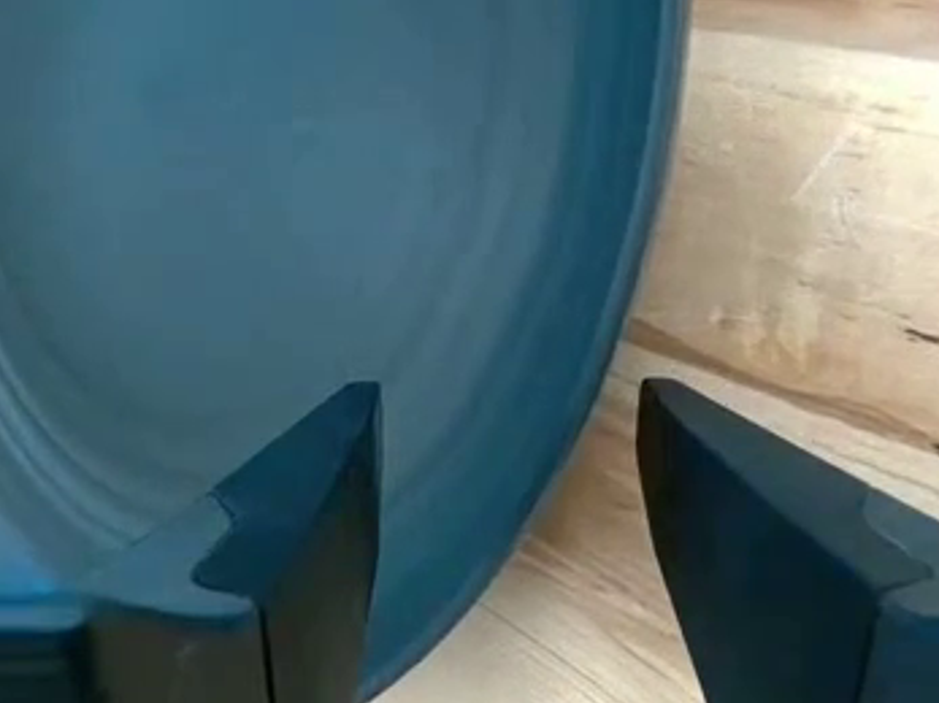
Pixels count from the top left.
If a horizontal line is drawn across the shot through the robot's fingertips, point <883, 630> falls below it.
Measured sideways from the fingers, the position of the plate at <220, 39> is 2 inches to the left.
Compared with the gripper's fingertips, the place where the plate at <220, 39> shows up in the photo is higher.
